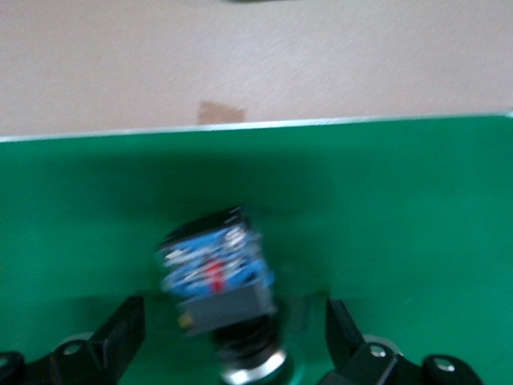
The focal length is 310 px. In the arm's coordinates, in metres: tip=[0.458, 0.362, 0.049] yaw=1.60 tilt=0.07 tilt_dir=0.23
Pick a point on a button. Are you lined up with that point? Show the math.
Button: at (217, 275)
Spot straight below the gripper: (238, 306)
Offset right in the picture ≈ -0.006 m
Offset up in the picture ≈ 0.033 m
Picture right, in the arm's axes = (cos(yaw), sin(yaw)) = (cos(1.60), sin(1.60)) = (-0.029, 1.000)
Picture up, in the arm's axes = (-sin(yaw), cos(yaw)) = (-1.000, -0.029)
Move = offset right * picture right + offset up * picture up = -0.006 * (-0.029, 1.000) + 0.033 * (-1.000, -0.029) = (-0.033, -0.007) m
Goal = tip + move = (0.458, 0.362) + (-0.033, -0.007) = (0.425, 0.355) m
Distance to move = sqrt((-0.033)^2 + (-0.007)^2) = 0.034 m
Lined up (within 0.02 m)? 0.034 >= 0.02, so no
